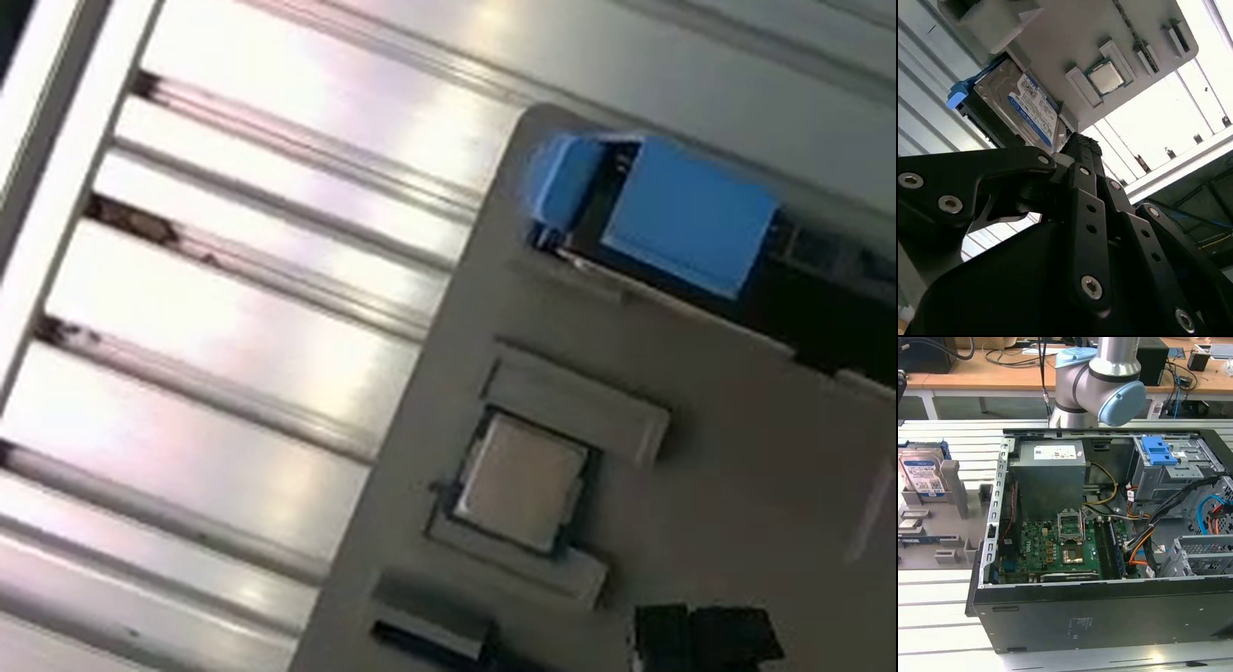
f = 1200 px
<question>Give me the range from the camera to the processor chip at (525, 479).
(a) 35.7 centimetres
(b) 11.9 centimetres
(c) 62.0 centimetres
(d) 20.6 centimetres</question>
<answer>(a) 35.7 centimetres</answer>
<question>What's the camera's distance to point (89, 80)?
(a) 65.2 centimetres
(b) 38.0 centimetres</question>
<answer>(b) 38.0 centimetres</answer>
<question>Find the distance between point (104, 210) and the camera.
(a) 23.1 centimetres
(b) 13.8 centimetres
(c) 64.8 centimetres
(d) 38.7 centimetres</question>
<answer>(d) 38.7 centimetres</answer>
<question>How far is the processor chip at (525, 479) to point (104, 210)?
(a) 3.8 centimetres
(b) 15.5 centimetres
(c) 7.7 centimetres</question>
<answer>(b) 15.5 centimetres</answer>
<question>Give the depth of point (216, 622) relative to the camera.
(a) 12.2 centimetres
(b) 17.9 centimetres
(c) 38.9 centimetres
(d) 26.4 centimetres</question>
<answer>(c) 38.9 centimetres</answer>
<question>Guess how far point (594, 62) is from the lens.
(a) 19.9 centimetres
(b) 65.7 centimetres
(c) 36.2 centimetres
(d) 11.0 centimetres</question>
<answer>(c) 36.2 centimetres</answer>
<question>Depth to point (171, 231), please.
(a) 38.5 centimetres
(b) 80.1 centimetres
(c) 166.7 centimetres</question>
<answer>(a) 38.5 centimetres</answer>
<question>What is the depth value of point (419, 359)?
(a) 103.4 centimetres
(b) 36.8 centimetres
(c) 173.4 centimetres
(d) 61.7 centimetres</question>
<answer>(b) 36.8 centimetres</answer>
